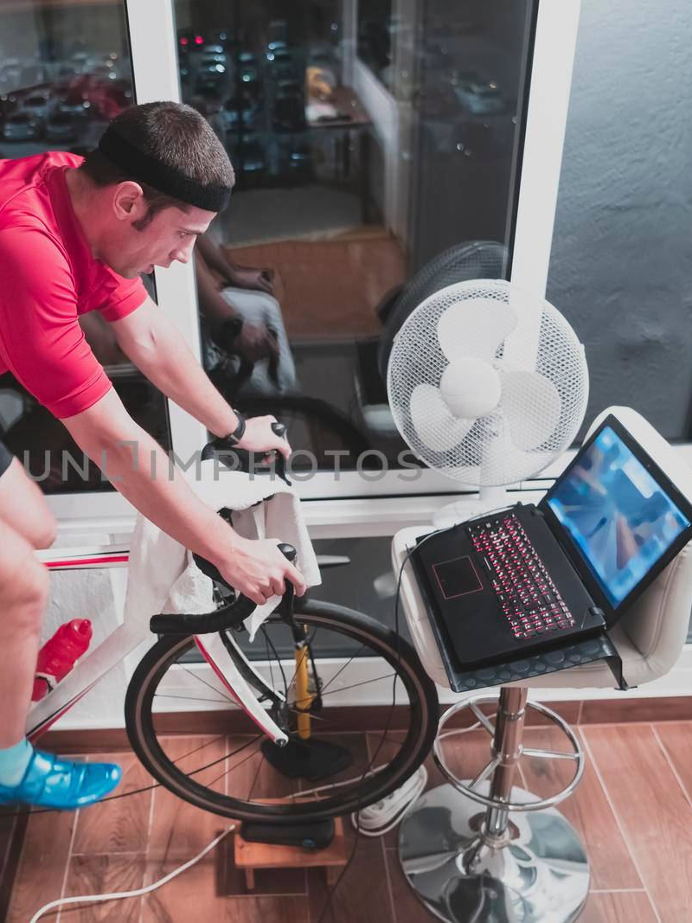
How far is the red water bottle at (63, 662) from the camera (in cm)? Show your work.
Endpoints: (92, 625), (31, 696)
Physical size: about 18.8 cm
Size in the image = sqrt((92 - 31)^2 + (696 - 625)^2) = 94 px
Focal length: about 960 px
Depth = focal length * physical size / size in the image = 960 * 18.8 / 94 = 192.0 cm
